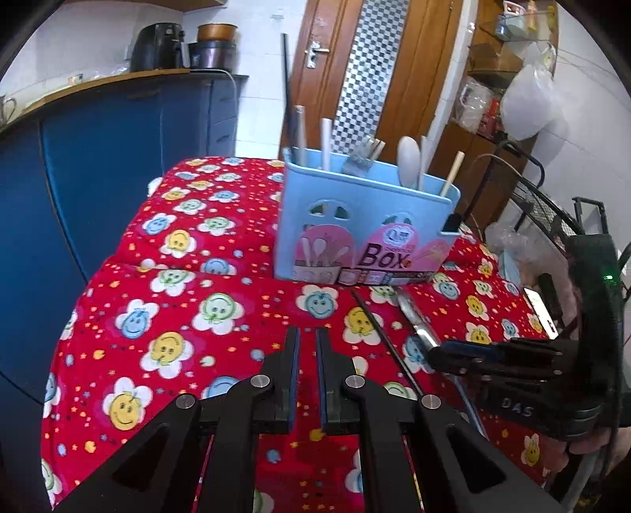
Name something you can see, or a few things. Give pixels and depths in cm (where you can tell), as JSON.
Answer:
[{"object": "wooden door", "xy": [379, 79], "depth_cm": 101.9}, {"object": "white spoon", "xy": [408, 158], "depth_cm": 21.3}, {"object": "light blue utensil box", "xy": [300, 205], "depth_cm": 18.0}, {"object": "red smiley cloth", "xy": [178, 316], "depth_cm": 17.2}, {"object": "black wire rack", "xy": [552, 221]}, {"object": "steel knife", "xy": [412, 316], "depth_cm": 20.4}]

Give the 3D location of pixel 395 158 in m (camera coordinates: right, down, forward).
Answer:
(0.523, -0.690, 1.327)

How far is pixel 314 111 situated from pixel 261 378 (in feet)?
4.80

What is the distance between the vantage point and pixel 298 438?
0.416 ft

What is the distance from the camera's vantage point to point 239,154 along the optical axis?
142.0 cm

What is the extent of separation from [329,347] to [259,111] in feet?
5.02

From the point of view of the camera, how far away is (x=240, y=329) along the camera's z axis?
178mm

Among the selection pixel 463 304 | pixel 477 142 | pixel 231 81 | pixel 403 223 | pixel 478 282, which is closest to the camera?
pixel 403 223

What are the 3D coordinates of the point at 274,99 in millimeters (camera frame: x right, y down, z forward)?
(-213, -1005, 1169)

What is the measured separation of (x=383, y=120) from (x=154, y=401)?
1.53 meters

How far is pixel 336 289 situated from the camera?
0.755 ft

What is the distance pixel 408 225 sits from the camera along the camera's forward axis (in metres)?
0.20

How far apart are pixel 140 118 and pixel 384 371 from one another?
2.764 ft

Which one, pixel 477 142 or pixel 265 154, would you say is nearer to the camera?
pixel 477 142

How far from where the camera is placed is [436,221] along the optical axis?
199mm

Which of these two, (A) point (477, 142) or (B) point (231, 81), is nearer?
(A) point (477, 142)

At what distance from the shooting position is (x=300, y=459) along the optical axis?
116 mm

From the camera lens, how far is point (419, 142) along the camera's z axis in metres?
1.23
